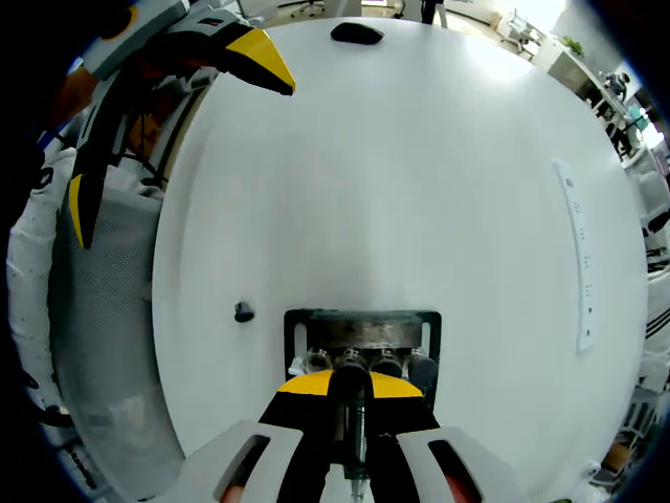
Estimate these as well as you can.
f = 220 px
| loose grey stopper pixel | [243, 310] |
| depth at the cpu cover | no cpu cover visible |
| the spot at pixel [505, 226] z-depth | 191 mm |
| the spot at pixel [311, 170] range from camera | 205 mm |
